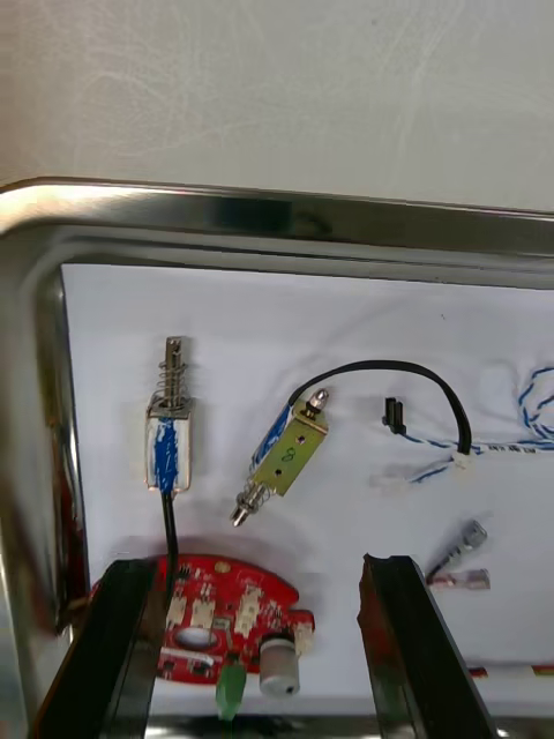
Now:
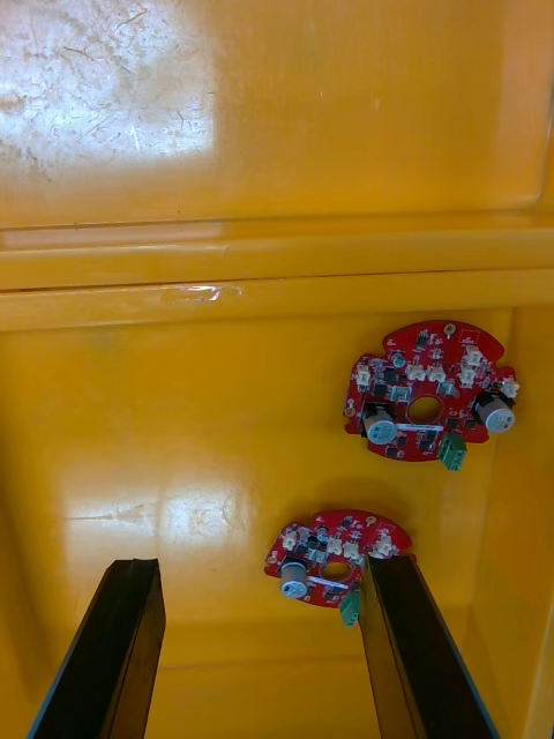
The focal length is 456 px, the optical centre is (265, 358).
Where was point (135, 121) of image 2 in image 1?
out of view
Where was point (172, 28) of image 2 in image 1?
out of view
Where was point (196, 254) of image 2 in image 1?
out of view
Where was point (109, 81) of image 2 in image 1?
out of view
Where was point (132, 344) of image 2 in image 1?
out of view
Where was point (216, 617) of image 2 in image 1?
out of view
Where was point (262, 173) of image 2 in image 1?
out of view
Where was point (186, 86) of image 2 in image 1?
out of view
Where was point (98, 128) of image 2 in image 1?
out of view
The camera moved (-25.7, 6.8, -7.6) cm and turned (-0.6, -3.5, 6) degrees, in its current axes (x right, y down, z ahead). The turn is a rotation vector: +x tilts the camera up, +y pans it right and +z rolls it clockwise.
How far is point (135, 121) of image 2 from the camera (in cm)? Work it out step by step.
Same point in image 1: out of view, so can't triangulate
Depth by eye ≈ 21.1 cm
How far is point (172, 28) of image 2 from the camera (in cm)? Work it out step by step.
Same point in image 1: out of view, so can't triangulate
Depth by eye ≈ 19.9 cm
